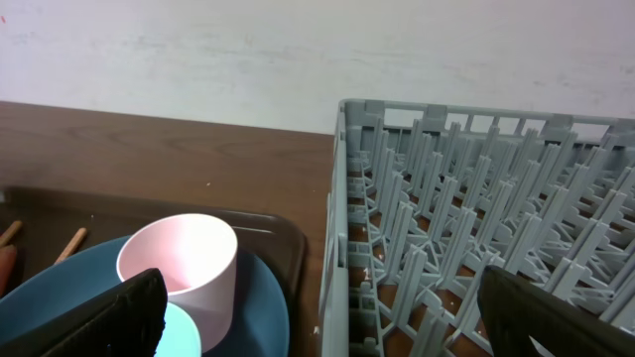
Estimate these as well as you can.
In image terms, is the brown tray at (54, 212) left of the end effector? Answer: Yes.
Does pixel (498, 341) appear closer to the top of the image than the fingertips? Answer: No.
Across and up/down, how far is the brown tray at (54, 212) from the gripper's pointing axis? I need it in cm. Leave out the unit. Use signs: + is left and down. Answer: 30.5, 12.1
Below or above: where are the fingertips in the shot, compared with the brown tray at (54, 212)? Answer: Below.
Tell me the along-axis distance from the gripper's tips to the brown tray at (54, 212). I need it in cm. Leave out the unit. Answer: 24.6
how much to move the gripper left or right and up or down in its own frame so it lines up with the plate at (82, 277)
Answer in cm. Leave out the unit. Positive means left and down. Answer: 18.3, 10.5
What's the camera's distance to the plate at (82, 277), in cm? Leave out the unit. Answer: 25.1
